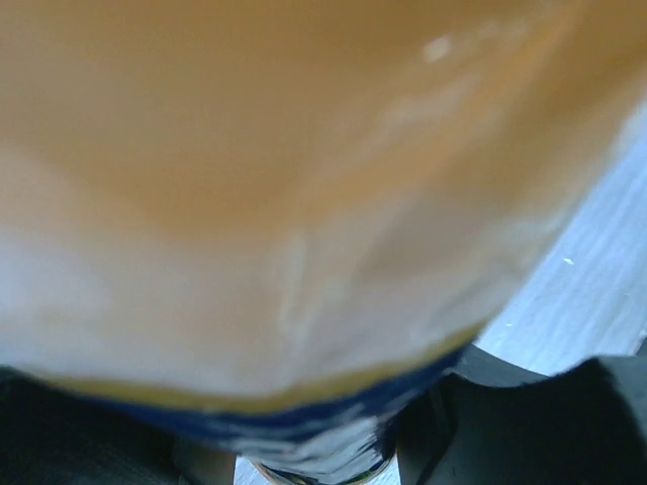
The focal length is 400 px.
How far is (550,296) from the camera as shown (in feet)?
1.405

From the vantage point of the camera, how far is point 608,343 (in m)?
0.401

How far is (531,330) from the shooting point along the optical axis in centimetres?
41.1

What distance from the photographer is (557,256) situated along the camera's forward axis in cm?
45.1

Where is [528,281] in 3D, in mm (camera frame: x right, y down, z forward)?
(226, 41, 438)

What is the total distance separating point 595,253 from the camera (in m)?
0.450

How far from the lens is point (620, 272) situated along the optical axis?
0.437m

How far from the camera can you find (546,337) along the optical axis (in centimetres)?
40.7

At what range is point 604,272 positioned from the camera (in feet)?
1.439

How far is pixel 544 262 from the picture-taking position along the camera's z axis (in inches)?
17.64
